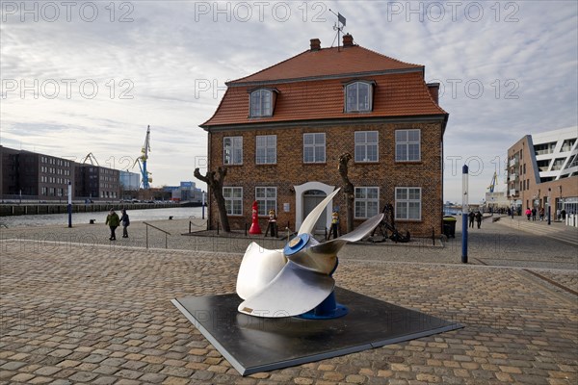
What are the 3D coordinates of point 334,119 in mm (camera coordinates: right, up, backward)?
(2510, 3989, -22047)

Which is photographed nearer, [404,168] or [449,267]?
[449,267]

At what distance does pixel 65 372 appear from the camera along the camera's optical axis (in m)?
4.36

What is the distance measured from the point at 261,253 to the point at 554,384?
15.5 ft

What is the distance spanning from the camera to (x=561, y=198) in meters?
43.9

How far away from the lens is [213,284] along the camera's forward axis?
9.09m

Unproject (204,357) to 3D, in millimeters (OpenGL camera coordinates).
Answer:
(-1010, -1979, -4816)

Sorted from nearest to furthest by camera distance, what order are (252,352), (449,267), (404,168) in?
1. (252,352)
2. (449,267)
3. (404,168)

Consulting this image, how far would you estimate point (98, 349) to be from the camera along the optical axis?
505 cm

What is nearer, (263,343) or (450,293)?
(263,343)

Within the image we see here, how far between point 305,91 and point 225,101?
5194 mm

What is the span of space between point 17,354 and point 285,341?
10.7 feet

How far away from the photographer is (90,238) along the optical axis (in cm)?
1966

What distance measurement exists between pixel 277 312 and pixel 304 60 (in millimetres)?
22970

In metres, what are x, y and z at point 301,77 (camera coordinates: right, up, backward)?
(0.71, 6.81, -23.78)

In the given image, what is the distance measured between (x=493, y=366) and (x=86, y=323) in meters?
5.62

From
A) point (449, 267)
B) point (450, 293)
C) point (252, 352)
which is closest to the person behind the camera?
point (252, 352)

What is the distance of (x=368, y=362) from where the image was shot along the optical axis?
15.4 ft

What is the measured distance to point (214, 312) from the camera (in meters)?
6.62

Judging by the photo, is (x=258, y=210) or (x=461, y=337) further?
(x=258, y=210)

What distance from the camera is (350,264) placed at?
12109 millimetres

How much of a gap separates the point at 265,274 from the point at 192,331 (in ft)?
5.28

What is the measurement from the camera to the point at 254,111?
23953 millimetres
